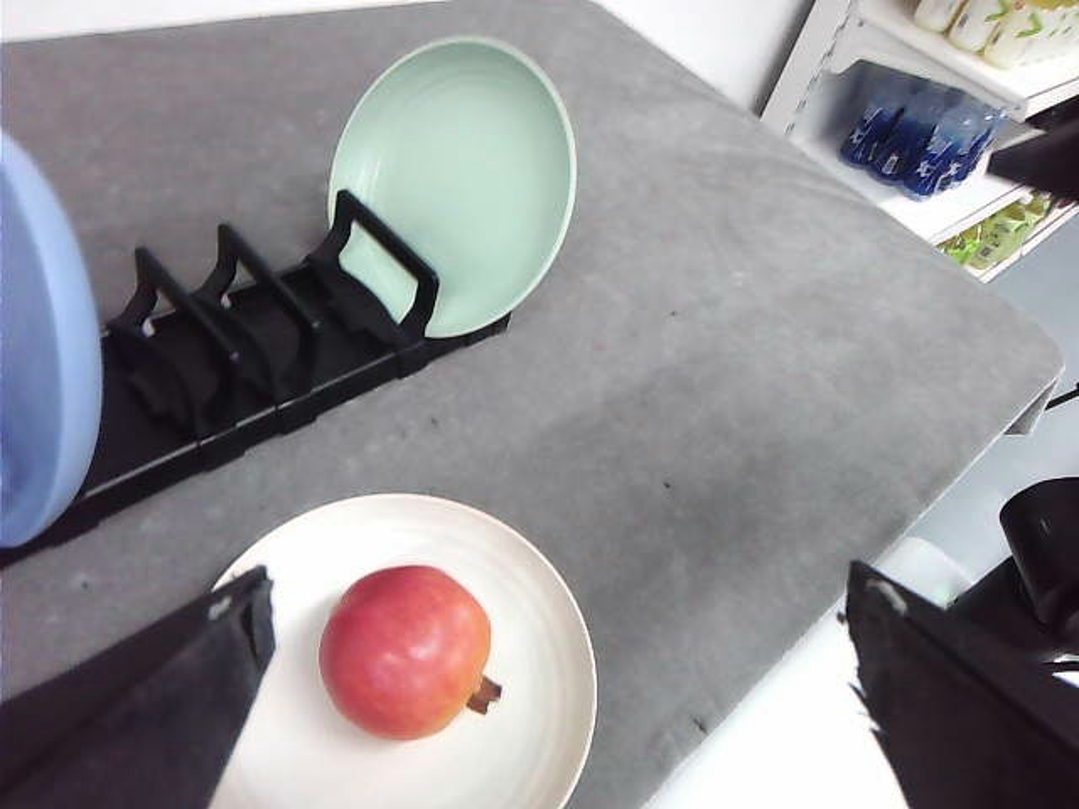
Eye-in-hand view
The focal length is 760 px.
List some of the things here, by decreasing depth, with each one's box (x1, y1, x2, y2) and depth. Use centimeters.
1. white shelf: [828, 0, 1079, 121], 140.1 cm
2. light green plate: [329, 39, 577, 337], 55.1 cm
3. black dish rack: [0, 190, 511, 568], 47.5 cm
4. white plate: [212, 494, 597, 809], 36.3 cm
5. red pomegranate: [319, 565, 501, 740], 34.0 cm
6. blue plate: [0, 135, 103, 548], 30.2 cm

